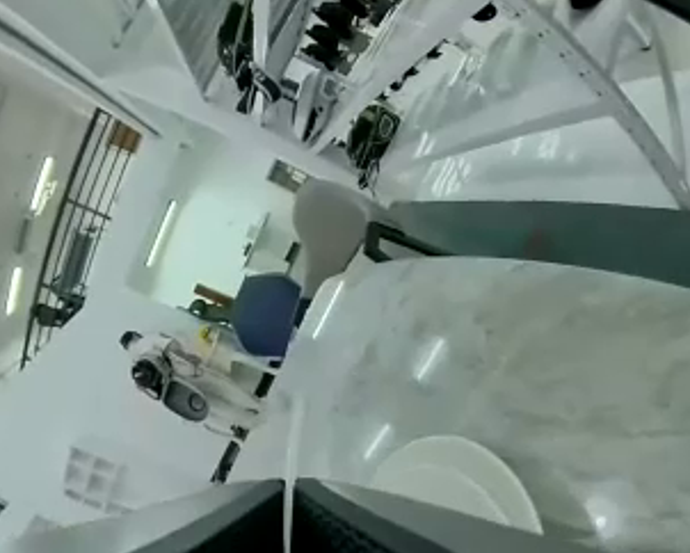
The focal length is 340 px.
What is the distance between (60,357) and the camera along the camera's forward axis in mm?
3115

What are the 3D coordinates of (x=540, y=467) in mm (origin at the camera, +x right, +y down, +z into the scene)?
(88, 80, 130)

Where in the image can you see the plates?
[462, 485]

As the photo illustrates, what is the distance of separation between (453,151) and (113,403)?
13.563ft

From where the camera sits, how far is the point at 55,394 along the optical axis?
309.9 centimetres

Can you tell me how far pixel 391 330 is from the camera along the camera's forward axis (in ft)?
1.094

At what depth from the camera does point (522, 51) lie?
3.486 ft

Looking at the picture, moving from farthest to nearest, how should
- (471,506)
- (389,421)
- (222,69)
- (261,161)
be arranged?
(261,161) > (222,69) > (389,421) > (471,506)

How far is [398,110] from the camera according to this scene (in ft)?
8.005

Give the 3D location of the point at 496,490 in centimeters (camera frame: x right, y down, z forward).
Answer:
(7.2, 9.5, 13.6)

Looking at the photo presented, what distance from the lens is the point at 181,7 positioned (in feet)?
3.723

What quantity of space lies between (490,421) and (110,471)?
4.863 metres

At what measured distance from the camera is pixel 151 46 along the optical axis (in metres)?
2.287

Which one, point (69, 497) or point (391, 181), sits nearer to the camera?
point (391, 181)

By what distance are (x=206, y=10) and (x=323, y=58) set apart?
96.8 centimetres

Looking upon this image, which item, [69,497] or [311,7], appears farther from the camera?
[69,497]

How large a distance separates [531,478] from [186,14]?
1.782 meters

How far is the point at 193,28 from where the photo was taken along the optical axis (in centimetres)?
133.7
